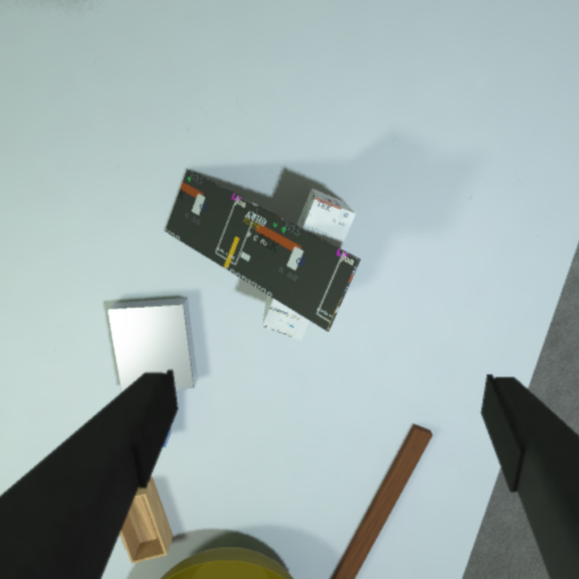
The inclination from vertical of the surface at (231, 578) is 90 degrees.
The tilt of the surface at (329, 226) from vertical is 90 degrees.
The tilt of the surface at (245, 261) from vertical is 54 degrees.
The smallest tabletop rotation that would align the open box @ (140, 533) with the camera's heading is 14 degrees.
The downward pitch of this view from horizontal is 74 degrees.
